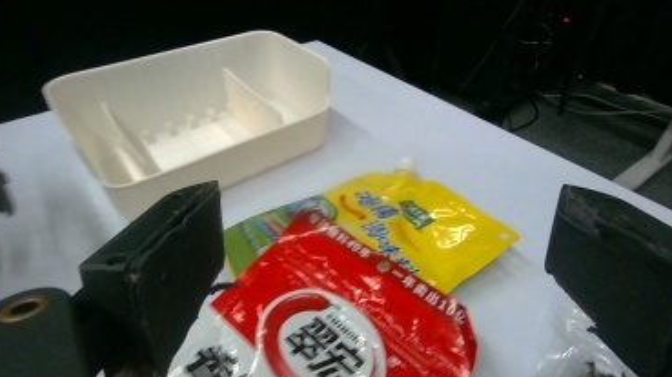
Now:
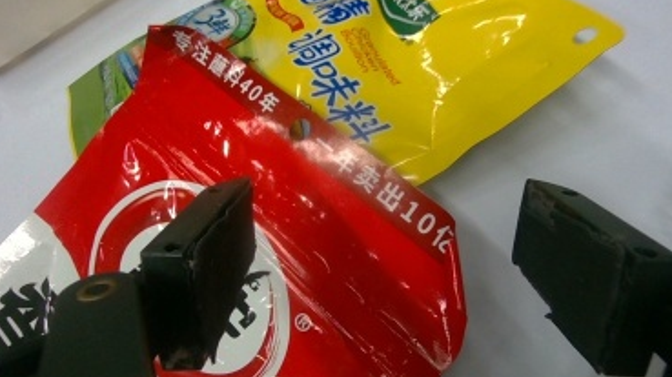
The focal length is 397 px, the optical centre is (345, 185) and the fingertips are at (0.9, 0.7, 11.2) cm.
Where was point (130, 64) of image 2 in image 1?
[265, 226]
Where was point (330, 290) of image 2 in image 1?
[406, 344]
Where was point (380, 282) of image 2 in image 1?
[431, 339]
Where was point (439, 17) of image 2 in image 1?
[434, 221]
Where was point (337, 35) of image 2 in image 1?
[386, 224]
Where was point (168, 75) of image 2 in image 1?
[303, 234]
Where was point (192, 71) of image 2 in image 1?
[318, 234]
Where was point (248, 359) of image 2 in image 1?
out of view
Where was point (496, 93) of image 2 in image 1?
[468, 258]
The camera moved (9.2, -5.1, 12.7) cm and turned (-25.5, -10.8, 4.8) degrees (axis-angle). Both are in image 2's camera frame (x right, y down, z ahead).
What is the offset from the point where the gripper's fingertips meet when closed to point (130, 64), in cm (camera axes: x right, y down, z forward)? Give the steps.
In image 1: (265, 226)
Lens distortion: small
Corrected for the turn = (265, 226) rotated by (25.5, 10.8, -4.8) degrees = (336, 48)
Disparity in x = 336 - 130 = 206 px
Pixels from centre = 336 - 345 = -9 px
Depth = (focal length * move right - pixels from centre * move ahead) / disparity = (397 * 9.2 - (-9) * 12.7) / 206 = (3652.4 - (-114.3)) / 206 = 3766.7 / 206 = 18.3 cm
Right of the camera = (x - centre x) * depth / focal length = (130 - 345) * 18.3 / 397 = -9.9 cm
Down from the camera = (y - centre y) * depth / focal length = (64 - 185) * 18.3 / 397 = -5.6 cm
From the fingertips = (right, down, depth) - fingertips = (-9.9, -5.6, 18.3) - (0.9, 0.7, 11.2) = (-10.8, -6.3, 7.1) cm
Between the fingers? no
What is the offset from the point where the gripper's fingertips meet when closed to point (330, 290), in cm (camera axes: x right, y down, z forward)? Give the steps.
In image 1: (406, 344)
Lens distortion: small
Corrected for the turn = (406, 344) rotated by (25.5, 10.8, -4.8) degrees = (485, 154)
Disparity in x = 485 - 330 = 155 px
Pixels from centre = 485 - 345 = 140 px
Depth = (focal length * move right - pixels from centre * move ahead) / disparity = (397 * 9.2 - 140 * 12.7) / 155 = (3652.4 - 1778) / 155 = 1874.4 / 155 = 12.1 cm
Right of the camera = (x - centre x) * depth / focal length = (330 - 345) * 12.1 / 397 = -0.5 cm
Down from the camera = (y - centre y) * depth / focal length = (290 - 185) * 12.1 / 397 = 3.2 cm
From the fingertips = (right, down, depth) - fingertips = (-0.5, 3.2, 12.1) - (0.9, 0.7, 11.2) = (-1.4, 2.5, 0.9) cm
Between the fingers? no
